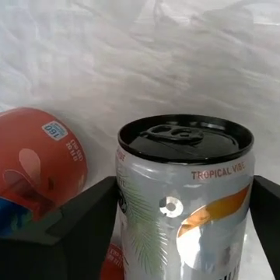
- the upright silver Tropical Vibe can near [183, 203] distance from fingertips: 2.5 centimeters.
